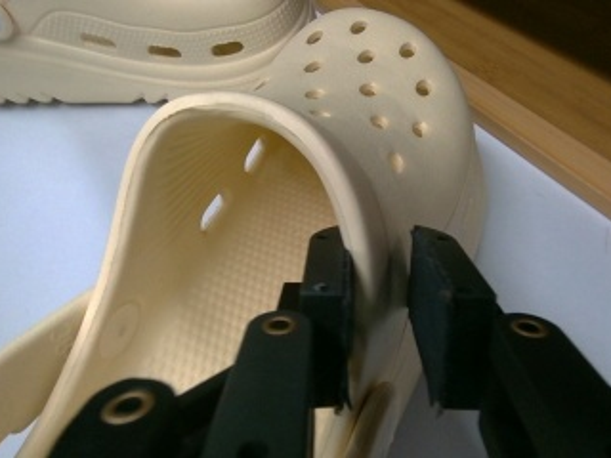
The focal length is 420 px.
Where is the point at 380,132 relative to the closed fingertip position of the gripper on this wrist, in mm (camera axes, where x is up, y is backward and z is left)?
(38, -22, -7)

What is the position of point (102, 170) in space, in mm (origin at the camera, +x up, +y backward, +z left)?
(32, -237, 112)

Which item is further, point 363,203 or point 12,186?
point 12,186

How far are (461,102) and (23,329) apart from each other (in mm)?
207

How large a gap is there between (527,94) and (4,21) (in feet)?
0.92

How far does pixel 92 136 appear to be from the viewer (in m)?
0.26

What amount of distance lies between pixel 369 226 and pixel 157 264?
83 mm

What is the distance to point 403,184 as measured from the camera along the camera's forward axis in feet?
0.41

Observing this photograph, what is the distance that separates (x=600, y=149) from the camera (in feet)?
0.63

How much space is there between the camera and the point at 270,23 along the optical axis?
21.9cm

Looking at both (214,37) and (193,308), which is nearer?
(193,308)

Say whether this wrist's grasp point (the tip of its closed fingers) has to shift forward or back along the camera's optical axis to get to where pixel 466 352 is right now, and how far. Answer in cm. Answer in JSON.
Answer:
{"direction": "back", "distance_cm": 4.2}

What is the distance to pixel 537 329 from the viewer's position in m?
0.06

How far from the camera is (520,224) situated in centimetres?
18.0

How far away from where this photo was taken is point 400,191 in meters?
0.12

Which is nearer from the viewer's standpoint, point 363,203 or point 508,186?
point 363,203

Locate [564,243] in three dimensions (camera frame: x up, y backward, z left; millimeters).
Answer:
(-6, -172, -113)

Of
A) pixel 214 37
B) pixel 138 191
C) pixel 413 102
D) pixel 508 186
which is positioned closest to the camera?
pixel 138 191

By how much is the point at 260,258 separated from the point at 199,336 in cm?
3.8

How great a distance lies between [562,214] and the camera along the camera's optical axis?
0.18 m

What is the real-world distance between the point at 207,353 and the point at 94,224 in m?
0.10

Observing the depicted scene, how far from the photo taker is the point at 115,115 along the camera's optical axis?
0.864ft

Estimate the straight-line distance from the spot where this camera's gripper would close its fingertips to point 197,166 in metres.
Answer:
0.07

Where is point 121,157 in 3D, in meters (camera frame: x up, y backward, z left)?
(0.040, -0.241, 0.103)

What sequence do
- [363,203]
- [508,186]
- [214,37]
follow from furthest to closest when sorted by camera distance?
1. [214,37]
2. [508,186]
3. [363,203]

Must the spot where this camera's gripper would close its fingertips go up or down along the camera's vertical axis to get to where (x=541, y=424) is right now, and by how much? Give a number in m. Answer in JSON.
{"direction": "down", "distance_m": 0.017}

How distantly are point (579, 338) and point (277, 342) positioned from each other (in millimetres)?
141
